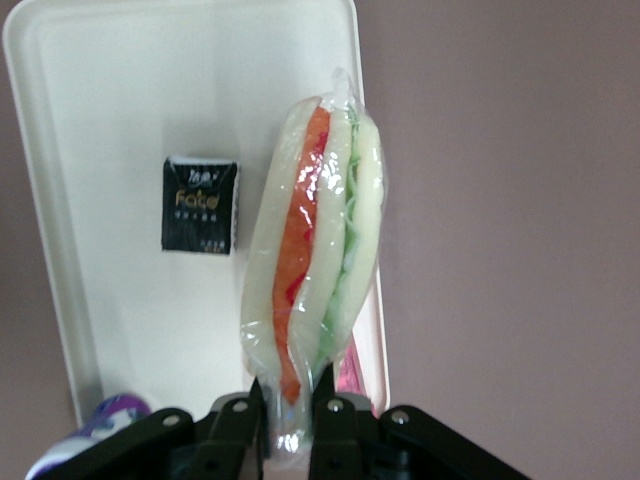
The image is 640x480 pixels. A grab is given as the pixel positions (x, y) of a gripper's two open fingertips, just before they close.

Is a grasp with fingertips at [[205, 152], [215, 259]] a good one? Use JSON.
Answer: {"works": true}

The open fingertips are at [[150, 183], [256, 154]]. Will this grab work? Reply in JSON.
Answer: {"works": true}

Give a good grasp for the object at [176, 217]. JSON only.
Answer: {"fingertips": [[157, 202], [252, 208]]}

